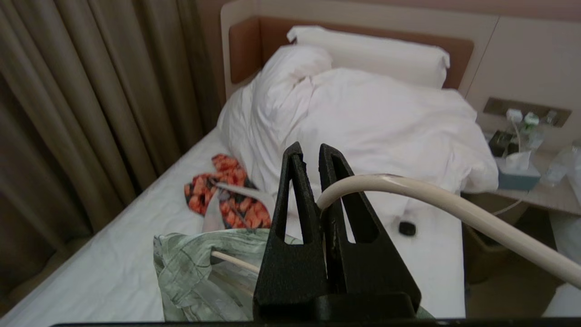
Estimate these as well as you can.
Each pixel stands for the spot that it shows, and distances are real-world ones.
[request] Work out how far point (x=138, y=235) is from point (x=227, y=90). Tell me briefly.
[reply] Roughly 879 mm in a straight line.
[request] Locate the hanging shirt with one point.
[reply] I can't tell, because I don't see any hanging shirt.
[request] Which is further into the scene, point (x=48, y=250) or point (x=138, y=295)? Answer in a sentence.
[reply] Point (x=48, y=250) sits farther back.
